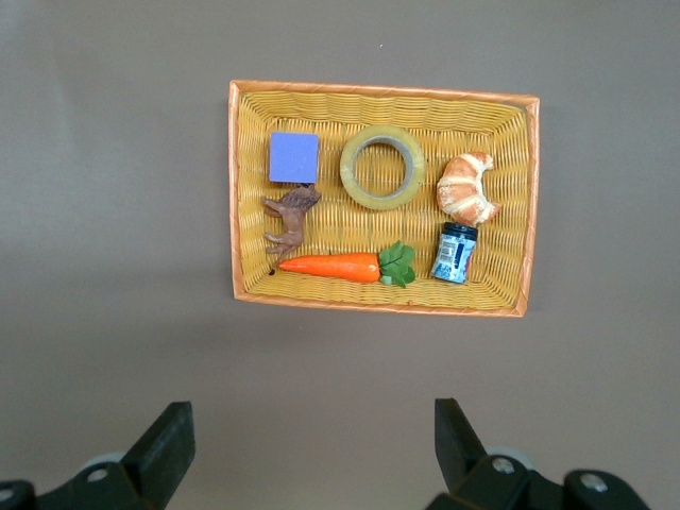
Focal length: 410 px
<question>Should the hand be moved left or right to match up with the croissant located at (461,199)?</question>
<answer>right</answer>
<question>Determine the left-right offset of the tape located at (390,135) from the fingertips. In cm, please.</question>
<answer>right 7.7 centimetres</answer>
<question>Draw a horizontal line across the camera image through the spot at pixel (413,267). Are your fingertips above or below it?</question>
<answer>below</answer>
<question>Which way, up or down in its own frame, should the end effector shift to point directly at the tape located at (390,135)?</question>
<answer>up</answer>
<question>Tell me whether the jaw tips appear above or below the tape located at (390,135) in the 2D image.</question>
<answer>below</answer>
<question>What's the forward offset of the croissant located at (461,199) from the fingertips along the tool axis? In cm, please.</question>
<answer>about 38.9 centimetres</answer>
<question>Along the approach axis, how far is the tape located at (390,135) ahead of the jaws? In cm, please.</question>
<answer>about 39.1 centimetres</answer>
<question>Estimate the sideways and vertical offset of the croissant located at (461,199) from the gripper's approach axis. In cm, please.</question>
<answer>right 17.1 centimetres, up 9.1 centimetres</answer>
